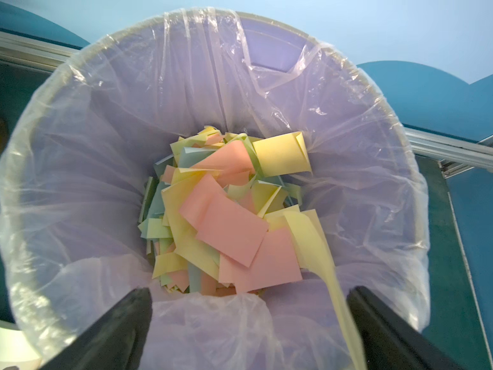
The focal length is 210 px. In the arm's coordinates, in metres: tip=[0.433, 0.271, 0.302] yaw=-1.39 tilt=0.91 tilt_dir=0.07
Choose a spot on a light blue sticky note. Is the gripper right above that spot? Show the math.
Light blue sticky note: at (192, 154)
Spot straight below the gripper: (236, 303)
Gap right in the picture ≈ -0.045 m
Gap up in the picture ≈ 0.137 m
Picture right, in the arm's axes = (cos(yaw), sin(yaw)) = (cos(-1.39), sin(-1.39)) = (0.180, -0.984)
Picture up, in the arm's axes = (-sin(yaw), cos(yaw)) = (0.984, 0.180)
Move = gap right × picture right + gap up × picture up = -0.045 × (0.180, -0.984) + 0.137 × (0.984, 0.180) = (0.127, 0.069) m
Target = tip + move = (0.433, 0.271) + (0.127, 0.069) = (0.560, 0.340) m
Distance to move = √(0.127² + 0.069²) = 0.145 m
Lined up (within 0.02 m)? 0.145 ≥ 0.02, so no
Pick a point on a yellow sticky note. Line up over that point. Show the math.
Yellow sticky note: at (281, 150)
Spot straight below the gripper: (236, 303)
Gap right in the picture ≈ 0.060 m
Gap up in the picture ≈ 0.153 m
Picture right, in the arm's axes = (cos(yaw), sin(yaw)) = (cos(-1.39), sin(-1.39)) = (0.180, -0.984)
Picture up, in the arm's axes = (-sin(yaw), cos(yaw)) = (0.984, 0.180)
Move = gap right × picture right + gap up × picture up = 0.060 × (0.180, -0.984) + 0.153 × (0.984, 0.180) = (0.161, -0.032) m
Target = tip + move = (0.433, 0.271) + (0.161, -0.032) = (0.594, 0.239) m
Distance to move = √(0.161² + (-0.032)²) = 0.164 m
Lined up to begin with (within 0.02 m)? 0.164 ≥ 0.02, so no
